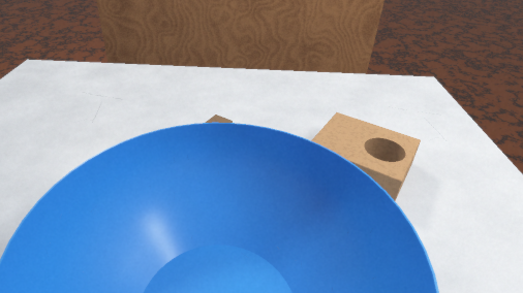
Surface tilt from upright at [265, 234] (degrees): 55
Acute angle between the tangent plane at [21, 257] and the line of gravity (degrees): 12
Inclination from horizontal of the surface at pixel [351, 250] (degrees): 52
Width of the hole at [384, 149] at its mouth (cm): 4
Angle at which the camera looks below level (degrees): 37
